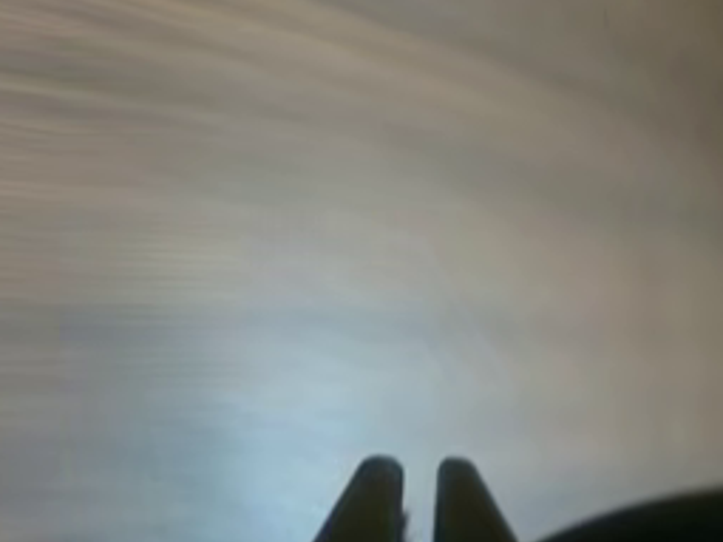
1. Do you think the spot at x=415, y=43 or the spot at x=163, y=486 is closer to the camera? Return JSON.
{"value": "spot at x=163, y=486"}
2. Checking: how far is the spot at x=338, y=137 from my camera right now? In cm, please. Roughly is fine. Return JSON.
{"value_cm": 28}
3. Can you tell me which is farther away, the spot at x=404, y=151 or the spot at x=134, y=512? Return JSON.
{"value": "spot at x=404, y=151"}
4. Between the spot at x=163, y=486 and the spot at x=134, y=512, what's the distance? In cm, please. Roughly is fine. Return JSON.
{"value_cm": 1}
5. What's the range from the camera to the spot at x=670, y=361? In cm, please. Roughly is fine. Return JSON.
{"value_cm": 41}
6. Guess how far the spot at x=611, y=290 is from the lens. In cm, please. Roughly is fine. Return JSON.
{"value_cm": 38}
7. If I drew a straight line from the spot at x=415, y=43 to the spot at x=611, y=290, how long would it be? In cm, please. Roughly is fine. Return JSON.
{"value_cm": 14}
